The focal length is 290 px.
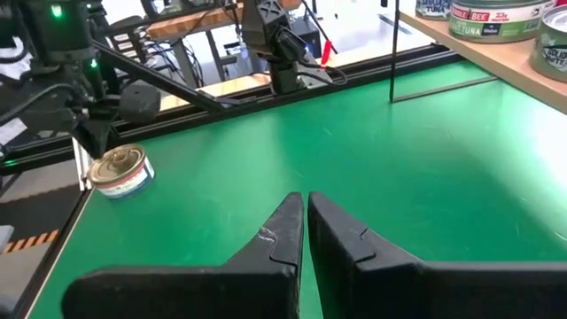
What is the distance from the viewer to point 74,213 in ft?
1.429

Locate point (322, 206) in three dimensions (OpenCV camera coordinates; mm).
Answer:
(13, 15, 91)

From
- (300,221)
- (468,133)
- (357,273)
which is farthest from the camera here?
(468,133)

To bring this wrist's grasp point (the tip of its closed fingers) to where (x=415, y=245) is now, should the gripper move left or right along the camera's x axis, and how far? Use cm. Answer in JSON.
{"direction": "right", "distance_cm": 12.4}

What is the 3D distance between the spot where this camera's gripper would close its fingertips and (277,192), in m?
0.275

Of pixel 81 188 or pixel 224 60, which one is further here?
pixel 224 60

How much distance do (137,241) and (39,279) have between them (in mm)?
121

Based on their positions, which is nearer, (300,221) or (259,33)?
(300,221)

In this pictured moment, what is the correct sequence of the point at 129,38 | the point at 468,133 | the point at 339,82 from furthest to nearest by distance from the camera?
the point at 129,38, the point at 339,82, the point at 468,133

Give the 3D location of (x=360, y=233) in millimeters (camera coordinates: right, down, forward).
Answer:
(20, 19, 72)

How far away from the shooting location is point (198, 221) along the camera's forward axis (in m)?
0.370

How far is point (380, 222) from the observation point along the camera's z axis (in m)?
0.316

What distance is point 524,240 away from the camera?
0.269 meters

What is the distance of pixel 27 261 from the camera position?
375 mm

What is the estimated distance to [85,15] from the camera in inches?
12.52

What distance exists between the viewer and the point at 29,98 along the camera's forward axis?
287 mm

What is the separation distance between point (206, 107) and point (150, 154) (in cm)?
13.4

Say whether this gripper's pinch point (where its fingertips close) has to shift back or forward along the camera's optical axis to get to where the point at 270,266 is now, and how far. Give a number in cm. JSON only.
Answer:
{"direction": "back", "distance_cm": 5.2}

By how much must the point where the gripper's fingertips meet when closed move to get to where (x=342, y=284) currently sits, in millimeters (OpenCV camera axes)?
(4, 12, -41)

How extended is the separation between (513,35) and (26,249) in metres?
0.624

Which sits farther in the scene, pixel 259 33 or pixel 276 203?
pixel 259 33

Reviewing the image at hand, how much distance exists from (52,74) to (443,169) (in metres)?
0.463

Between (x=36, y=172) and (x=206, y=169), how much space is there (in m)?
0.379

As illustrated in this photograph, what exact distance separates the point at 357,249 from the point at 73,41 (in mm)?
374

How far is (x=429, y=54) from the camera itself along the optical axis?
1.902 feet

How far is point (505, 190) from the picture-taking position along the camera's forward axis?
12.45 inches

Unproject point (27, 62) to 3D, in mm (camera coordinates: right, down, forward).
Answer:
(-270, -102, 304)
